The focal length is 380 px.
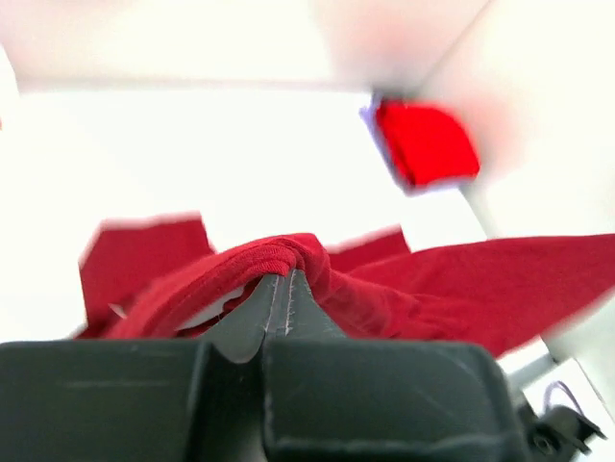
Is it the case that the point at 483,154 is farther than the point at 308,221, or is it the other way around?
the point at 483,154

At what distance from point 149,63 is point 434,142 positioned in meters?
0.604

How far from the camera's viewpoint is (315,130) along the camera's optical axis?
808mm

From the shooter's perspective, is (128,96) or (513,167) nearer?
(128,96)

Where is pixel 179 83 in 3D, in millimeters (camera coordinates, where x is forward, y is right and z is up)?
(702, -226, 283)

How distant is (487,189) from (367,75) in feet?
1.258

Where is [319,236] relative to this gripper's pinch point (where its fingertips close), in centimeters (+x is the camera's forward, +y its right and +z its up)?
(54.0, 4.1, 1.4)

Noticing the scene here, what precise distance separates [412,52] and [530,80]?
0.251 metres

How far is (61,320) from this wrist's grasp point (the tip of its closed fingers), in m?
0.454

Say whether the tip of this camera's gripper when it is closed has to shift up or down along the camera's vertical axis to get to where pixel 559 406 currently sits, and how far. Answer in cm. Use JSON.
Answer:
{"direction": "down", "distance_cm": 24.4}

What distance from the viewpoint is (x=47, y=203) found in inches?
20.98

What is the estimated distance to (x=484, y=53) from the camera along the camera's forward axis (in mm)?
809

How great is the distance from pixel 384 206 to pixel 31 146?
62.8 centimetres

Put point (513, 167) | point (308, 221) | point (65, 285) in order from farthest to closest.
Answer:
point (513, 167)
point (308, 221)
point (65, 285)

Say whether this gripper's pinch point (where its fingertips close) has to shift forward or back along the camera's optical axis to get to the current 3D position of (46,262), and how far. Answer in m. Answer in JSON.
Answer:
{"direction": "forward", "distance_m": 0.350}

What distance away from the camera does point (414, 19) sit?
0.751 metres

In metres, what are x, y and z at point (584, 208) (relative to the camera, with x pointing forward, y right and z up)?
(0.708, 0.540, 0.050)

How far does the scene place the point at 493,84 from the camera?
81.2 centimetres

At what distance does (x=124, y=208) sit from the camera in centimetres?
57.4

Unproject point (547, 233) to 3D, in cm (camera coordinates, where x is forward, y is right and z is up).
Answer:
(77.7, 51.4, 0.3)

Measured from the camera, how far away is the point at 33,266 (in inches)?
19.36

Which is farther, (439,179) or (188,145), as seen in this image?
(439,179)

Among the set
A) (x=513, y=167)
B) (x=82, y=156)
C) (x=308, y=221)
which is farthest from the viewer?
(x=513, y=167)

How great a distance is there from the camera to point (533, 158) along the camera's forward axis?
771 millimetres

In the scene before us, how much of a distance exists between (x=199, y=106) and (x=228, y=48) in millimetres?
118

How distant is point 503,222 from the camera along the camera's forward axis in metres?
0.857

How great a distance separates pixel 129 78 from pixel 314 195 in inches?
15.31
